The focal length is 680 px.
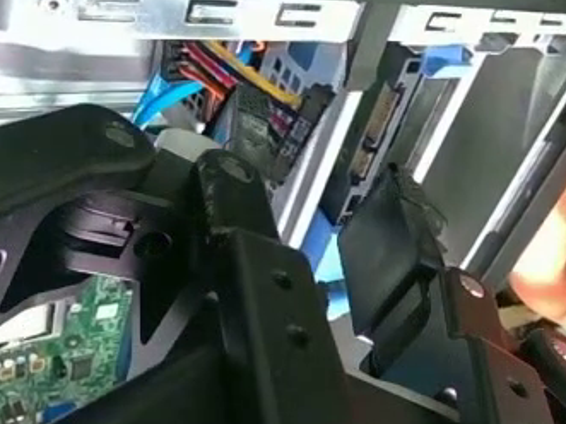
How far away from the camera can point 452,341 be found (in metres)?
0.11

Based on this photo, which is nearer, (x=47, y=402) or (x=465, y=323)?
(x=465, y=323)

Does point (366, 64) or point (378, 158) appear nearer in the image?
point (366, 64)

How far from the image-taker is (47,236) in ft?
0.35

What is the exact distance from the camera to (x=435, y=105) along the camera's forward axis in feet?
0.75

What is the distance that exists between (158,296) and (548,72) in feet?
0.66

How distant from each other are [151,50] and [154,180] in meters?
0.23

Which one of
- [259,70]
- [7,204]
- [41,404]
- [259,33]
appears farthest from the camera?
[41,404]

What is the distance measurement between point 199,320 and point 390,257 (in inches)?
2.16

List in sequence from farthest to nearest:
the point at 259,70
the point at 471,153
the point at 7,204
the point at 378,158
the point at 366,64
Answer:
the point at 471,153 → the point at 259,70 → the point at 378,158 → the point at 366,64 → the point at 7,204

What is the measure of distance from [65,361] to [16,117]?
0.19 metres

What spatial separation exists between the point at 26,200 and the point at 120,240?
2.7 cm

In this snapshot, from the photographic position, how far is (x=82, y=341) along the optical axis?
1.439ft

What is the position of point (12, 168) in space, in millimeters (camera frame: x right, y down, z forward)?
(-37, -6, 91)

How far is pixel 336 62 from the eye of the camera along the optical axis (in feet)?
0.72

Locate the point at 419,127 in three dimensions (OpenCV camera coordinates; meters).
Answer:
(0.046, -0.029, 0.231)

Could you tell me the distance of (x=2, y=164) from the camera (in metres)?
0.09

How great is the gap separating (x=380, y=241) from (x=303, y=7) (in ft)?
0.18

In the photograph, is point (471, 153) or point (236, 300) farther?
point (471, 153)

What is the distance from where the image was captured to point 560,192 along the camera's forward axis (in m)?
0.27

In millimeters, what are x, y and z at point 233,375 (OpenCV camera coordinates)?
(-6, 19, 81)

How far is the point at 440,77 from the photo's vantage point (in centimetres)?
21.8

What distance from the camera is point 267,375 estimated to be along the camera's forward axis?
0.08 m
